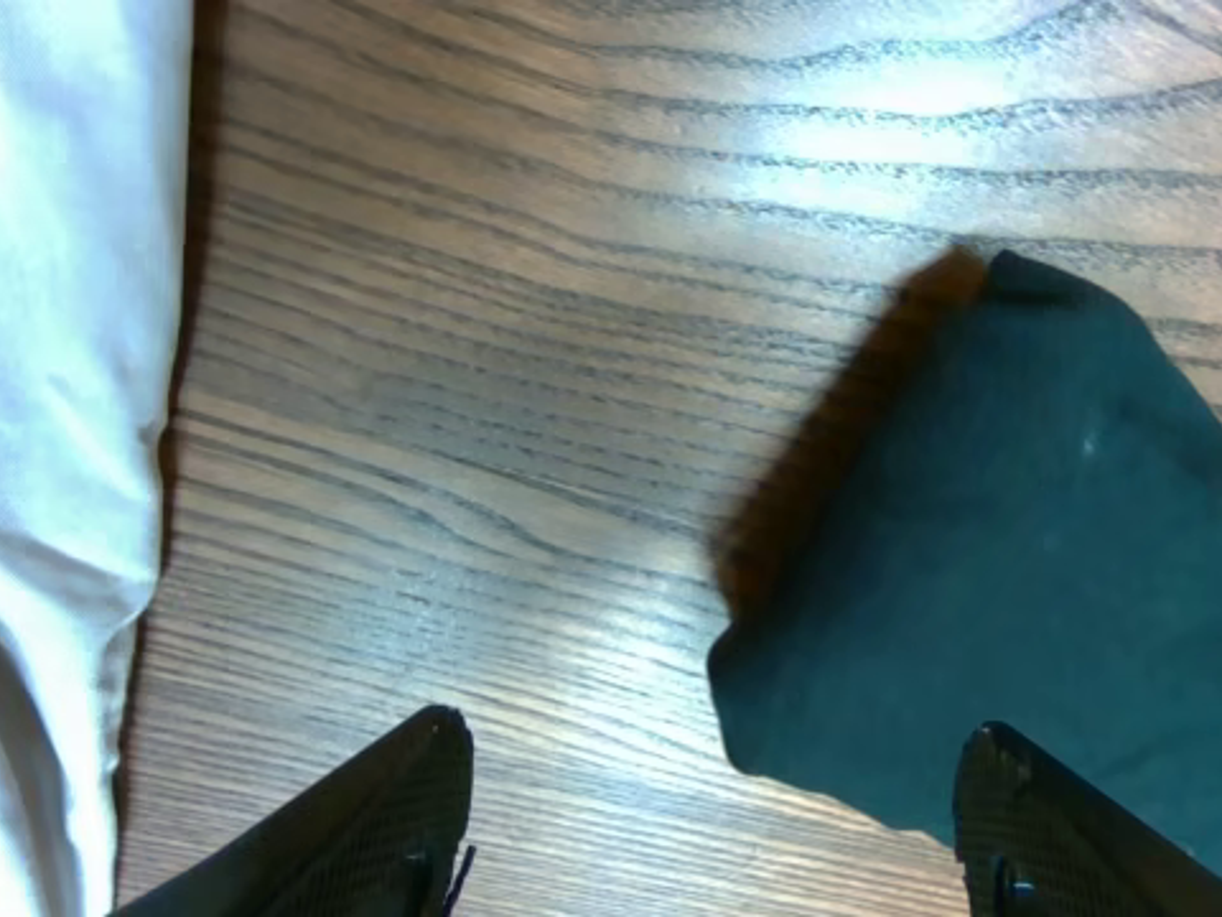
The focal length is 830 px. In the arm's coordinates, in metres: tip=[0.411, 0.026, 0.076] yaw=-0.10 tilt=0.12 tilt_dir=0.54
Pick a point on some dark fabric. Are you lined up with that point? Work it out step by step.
Dark fabric: pixel (1065, 576)
Going straight down, the gripper lands at: (680, 470)
Offset right in the image ~ 0.074 m
Offset up in the image ~ -0.014 m
Image right, in the arm's axes = (cos(yaw), sin(yaw)) = (cos(-0.10), sin(-0.10)) = (0.995, -0.100)
Image up, in the arm's axes = (-sin(yaw), cos(yaw)) = (0.100, 0.995)
Move = offset right * image right + offset up * image up = 0.074 * (0.995, -0.100) + (-0.014) * (0.100, 0.995) = (0.072, -0.021) m
Target = tip + move = (0.411, 0.026) + (0.072, -0.021) = (0.483, 0.005) m
Distance to move = sqrt(0.072**2 + (-0.021)**2) = 0.075 m
Lined up (within 0.02 m)? 0.075 >= 0.02, so no
